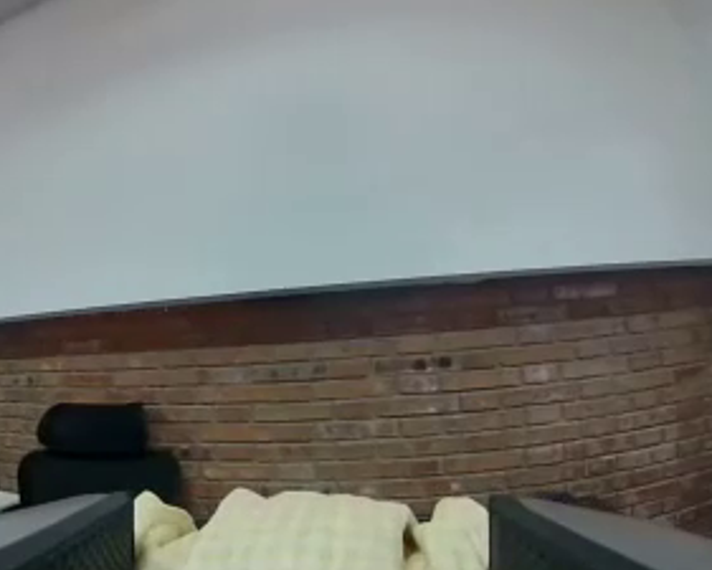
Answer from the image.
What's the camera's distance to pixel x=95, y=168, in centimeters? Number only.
110.0

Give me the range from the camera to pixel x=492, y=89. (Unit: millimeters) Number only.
1100

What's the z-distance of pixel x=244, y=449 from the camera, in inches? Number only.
41.1

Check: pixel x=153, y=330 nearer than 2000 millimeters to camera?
yep

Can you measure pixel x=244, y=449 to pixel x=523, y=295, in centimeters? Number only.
95.0

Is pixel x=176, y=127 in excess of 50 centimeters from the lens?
yep

